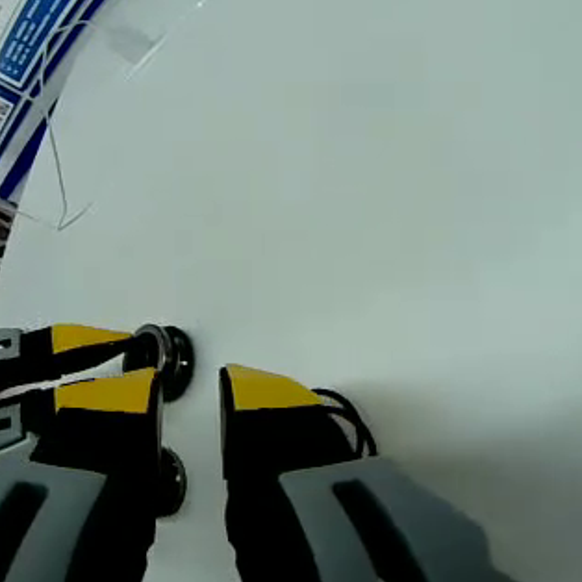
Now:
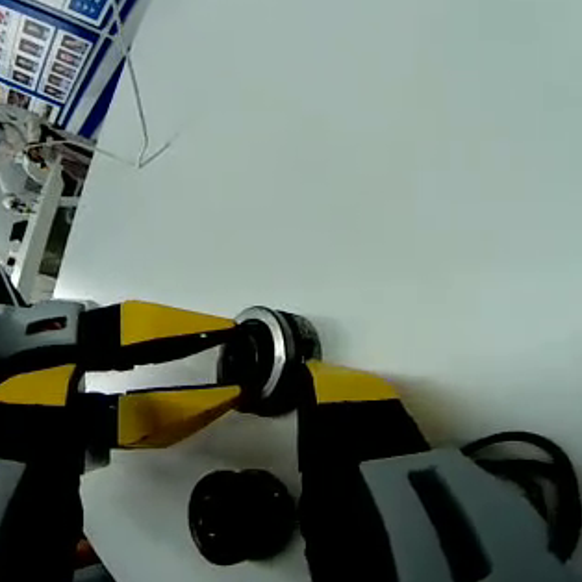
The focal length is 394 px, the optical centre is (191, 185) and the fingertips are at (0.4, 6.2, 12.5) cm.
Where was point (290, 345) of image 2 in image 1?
[169, 349]
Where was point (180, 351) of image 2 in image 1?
[95, 359]
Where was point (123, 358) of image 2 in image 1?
[53, 370]
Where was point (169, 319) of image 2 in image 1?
[88, 335]
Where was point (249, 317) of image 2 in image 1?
[143, 332]
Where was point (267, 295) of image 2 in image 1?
[159, 319]
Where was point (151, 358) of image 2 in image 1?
[73, 368]
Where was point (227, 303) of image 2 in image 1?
[131, 327]
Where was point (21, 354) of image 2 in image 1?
out of view
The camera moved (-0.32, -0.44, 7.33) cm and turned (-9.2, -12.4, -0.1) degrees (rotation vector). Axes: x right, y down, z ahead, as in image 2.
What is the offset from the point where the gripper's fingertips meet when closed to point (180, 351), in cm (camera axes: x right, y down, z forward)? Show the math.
In image 1: (95, 359)
Lens distortion: too large to triangulate
Depth by eye ≈ 14.8 cm
Right of the camera ≈ -0.4 cm
Down from the camera ≈ 6.7 cm
Offset = (right, down, depth) - fingertips = (-0.4, 6.7, 14.8) - (0.4, 6.2, 12.5) = (-0.8, 0.5, 2.3) cm
Between the fingers? no
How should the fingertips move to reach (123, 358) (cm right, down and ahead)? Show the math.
In image 1: (53, 370)
Lens distortion: too large to triangulate
Depth by eye ≈ 15.0 cm
Right of the camera ≈ -2.8 cm
Down from the camera ≈ 7.2 cm
Offset = (right, down, depth) - fingertips = (-2.8, 7.2, 15.0) - (0.4, 6.2, 12.5) = (-3.2, 1.0, 2.5) cm
Between the fingers? no
